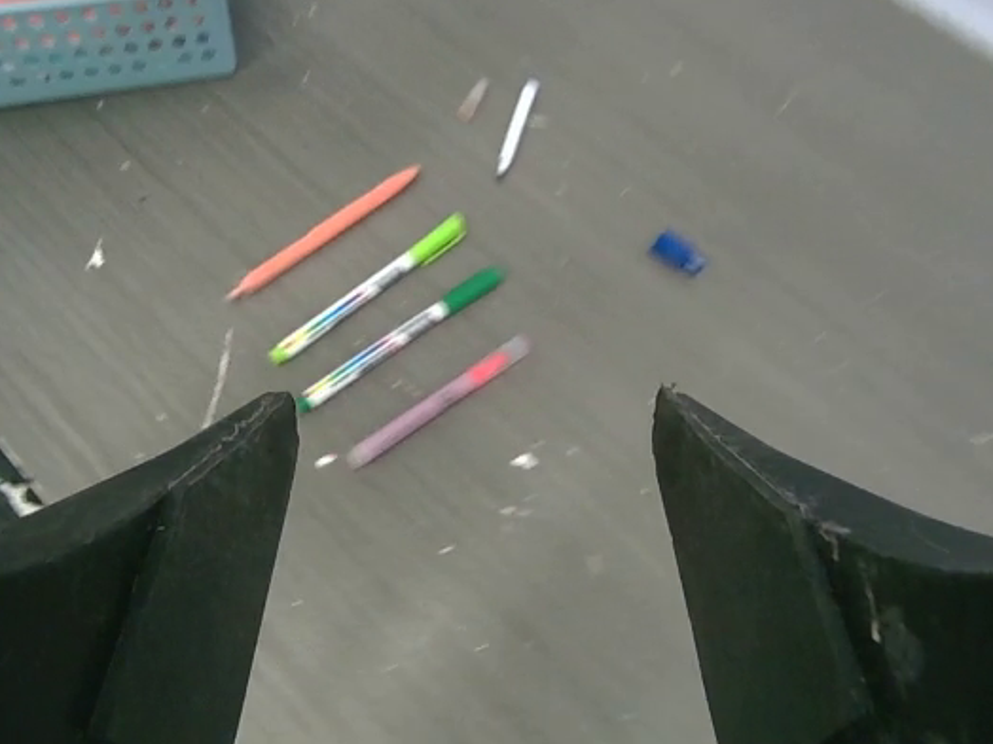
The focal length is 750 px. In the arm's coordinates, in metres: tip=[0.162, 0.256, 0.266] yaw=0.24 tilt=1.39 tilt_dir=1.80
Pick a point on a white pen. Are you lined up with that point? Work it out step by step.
White pen: at (529, 93)
Going straight down, the gripper lands at: (426, 601)
Error right in the picture ≈ 0.058 m
Error up in the picture ≈ 0.334 m
Picture right, in the arm's axes = (cos(yaw), sin(yaw)) = (cos(0.24), sin(0.24)) = (0.971, 0.238)
Picture up, in the arm's axes = (-sin(yaw), cos(yaw)) = (-0.238, 0.971)
Move = error right · picture right + error up · picture up = 0.058 · (0.971, 0.238) + 0.334 · (-0.238, 0.971) = (-0.023, 0.338) m
Target = tip + move = (0.162, 0.256) + (-0.023, 0.338) = (0.139, 0.594) m
Length of the move = √((-0.023)² + 0.338²) = 0.339 m
Lined up (within 0.02 m)? 0.339 ≥ 0.02, so no
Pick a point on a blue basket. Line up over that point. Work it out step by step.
Blue basket: at (54, 50)
Going straight down, the gripper lands at: (426, 601)
Error right in the picture ≈ -0.242 m
Error up in the picture ≈ 0.305 m
Picture right, in the arm's axes = (cos(yaw), sin(yaw)) = (cos(0.24), sin(0.24)) = (0.971, 0.238)
Picture up, in the arm's axes = (-sin(yaw), cos(yaw)) = (-0.238, 0.971)
Move = error right · picture right + error up · picture up = -0.242 · (0.971, 0.238) + 0.305 · (-0.238, 0.971) = (-0.308, 0.239) m
Target = tip + move = (0.162, 0.256) + (-0.308, 0.239) = (-0.146, 0.495) m
Length of the move = √((-0.308)² + 0.239²) = 0.390 m
Lined up before moving (within 0.02 m)? 0.390 ≥ 0.02, so no
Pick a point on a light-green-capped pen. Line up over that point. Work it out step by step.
Light-green-capped pen: at (453, 230)
Going straight down, the gripper lands at: (426, 601)
Error right in the picture ≈ 0.008 m
Error up in the picture ≈ 0.213 m
Picture right, in the arm's axes = (cos(yaw), sin(yaw)) = (cos(0.24), sin(0.24)) = (0.971, 0.238)
Picture up, in the arm's axes = (-sin(yaw), cos(yaw)) = (-0.238, 0.971)
Move = error right · picture right + error up · picture up = 0.008 · (0.971, 0.238) + 0.213 · (-0.238, 0.971) = (-0.043, 0.209) m
Target = tip + move = (0.162, 0.256) + (-0.043, 0.209) = (0.119, 0.465) m
Length of the move = √((-0.043)² + 0.209²) = 0.213 m
Lined up before moving (within 0.02 m)? 0.213 ≥ 0.02, so no
